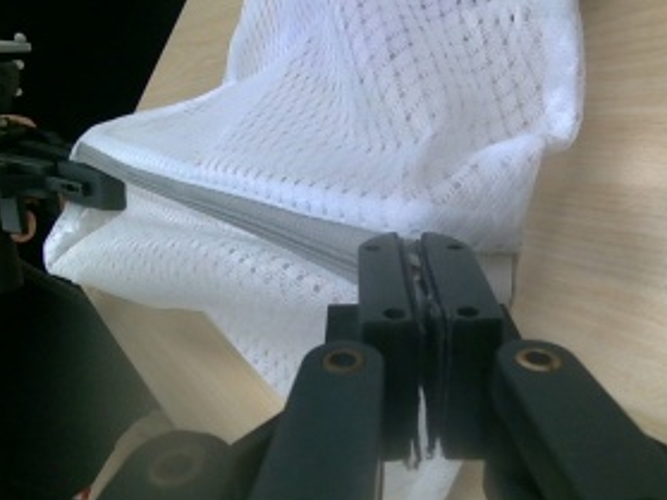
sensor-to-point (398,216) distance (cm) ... 14
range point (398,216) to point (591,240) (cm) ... 6
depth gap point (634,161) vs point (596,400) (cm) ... 8
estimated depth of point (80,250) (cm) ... 27
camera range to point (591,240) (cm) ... 15
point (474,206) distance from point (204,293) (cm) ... 12
